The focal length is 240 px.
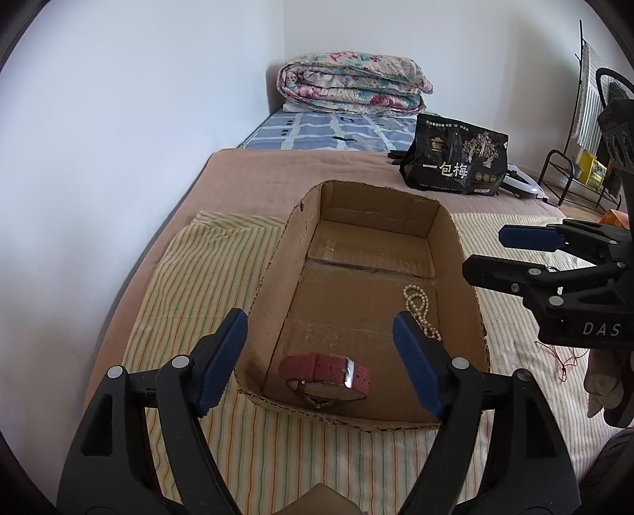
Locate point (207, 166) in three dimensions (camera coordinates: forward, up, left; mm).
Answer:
(475, 183, 243)

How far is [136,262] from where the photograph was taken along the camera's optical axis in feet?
0.946

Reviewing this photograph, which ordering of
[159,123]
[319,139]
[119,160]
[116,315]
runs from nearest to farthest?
[116,315], [119,160], [159,123], [319,139]

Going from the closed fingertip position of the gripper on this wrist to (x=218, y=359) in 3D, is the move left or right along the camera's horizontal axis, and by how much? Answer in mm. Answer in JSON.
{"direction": "left", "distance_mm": 35}

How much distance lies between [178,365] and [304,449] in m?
0.140

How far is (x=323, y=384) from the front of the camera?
127 mm

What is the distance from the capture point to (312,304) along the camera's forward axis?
0.239 metres

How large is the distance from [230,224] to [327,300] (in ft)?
0.599

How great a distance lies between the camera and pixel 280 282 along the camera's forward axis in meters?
0.213

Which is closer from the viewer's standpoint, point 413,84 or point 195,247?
point 195,247

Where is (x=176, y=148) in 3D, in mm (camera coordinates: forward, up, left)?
(369, 188, 262)

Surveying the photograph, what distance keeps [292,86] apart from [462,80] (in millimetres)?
1254

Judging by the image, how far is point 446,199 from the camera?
414 millimetres

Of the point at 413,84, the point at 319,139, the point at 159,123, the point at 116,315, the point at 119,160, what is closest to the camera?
the point at 116,315

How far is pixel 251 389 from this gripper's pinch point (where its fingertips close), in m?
0.080

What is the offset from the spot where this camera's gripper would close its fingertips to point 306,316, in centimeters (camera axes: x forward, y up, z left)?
(9.7, -2.9, 1.0)

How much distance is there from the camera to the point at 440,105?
1352 millimetres

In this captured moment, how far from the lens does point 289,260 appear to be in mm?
234

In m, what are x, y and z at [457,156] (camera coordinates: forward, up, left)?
(0.398, 0.183, -0.274)

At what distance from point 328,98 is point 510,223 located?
0.939 meters

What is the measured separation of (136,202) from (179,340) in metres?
0.222

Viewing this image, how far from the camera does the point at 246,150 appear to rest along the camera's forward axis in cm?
53.8

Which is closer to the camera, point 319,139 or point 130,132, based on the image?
point 130,132

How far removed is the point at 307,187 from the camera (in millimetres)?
422

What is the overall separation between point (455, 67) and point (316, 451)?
6.461 ft

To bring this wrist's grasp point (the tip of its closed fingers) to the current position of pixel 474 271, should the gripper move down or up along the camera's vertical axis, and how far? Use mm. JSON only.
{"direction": "up", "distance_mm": 22}

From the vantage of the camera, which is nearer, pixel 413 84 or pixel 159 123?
pixel 159 123
